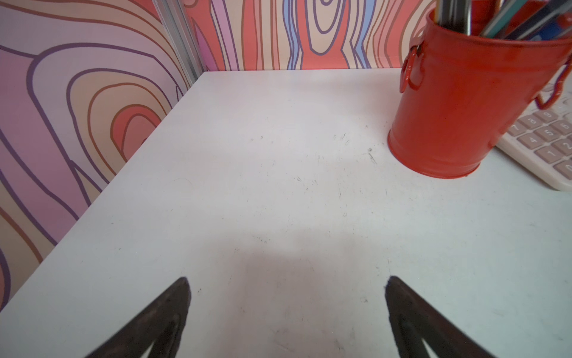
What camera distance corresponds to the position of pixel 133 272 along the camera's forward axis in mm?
173

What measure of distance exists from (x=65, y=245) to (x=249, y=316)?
0.199 meters

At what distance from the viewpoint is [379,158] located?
8.85 inches

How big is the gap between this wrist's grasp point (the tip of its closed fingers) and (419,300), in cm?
5.4

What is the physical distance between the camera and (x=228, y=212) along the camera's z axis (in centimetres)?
20.1

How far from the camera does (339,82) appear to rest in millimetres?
334

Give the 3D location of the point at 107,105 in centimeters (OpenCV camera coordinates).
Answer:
(-25.3, -9.2, 28.0)

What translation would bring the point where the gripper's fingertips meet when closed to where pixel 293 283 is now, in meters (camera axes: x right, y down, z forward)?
(0.005, 0.027, 0.062)

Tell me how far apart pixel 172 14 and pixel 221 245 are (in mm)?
408

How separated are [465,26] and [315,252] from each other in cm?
18.0

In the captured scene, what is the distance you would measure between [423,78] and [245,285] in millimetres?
212

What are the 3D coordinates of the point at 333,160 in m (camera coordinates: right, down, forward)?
(0.053, -0.016, 0.229)

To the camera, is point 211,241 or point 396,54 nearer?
point 211,241

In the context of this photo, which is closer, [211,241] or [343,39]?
[211,241]

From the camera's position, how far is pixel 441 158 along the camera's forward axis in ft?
0.614

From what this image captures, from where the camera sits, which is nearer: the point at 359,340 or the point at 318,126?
the point at 359,340

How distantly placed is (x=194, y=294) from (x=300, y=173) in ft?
0.465

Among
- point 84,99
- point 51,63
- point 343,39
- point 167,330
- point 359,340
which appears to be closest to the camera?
point 167,330

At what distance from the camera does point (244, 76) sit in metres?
0.382

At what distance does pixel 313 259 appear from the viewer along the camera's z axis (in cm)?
16.5

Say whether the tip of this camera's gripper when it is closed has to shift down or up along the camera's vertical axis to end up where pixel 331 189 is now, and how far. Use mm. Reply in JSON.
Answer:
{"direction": "up", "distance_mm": 38}

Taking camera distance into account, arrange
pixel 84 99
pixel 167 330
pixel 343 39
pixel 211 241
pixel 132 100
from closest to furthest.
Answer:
pixel 167 330, pixel 211 241, pixel 84 99, pixel 132 100, pixel 343 39

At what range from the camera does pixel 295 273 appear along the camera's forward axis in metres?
0.160

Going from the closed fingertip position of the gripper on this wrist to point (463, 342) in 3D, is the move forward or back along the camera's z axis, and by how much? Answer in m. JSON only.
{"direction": "back", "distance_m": 0.035}

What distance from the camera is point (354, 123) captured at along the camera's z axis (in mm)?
267

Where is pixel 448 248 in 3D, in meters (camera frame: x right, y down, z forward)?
(0.129, 0.055, 0.161)

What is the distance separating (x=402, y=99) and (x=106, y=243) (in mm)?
319
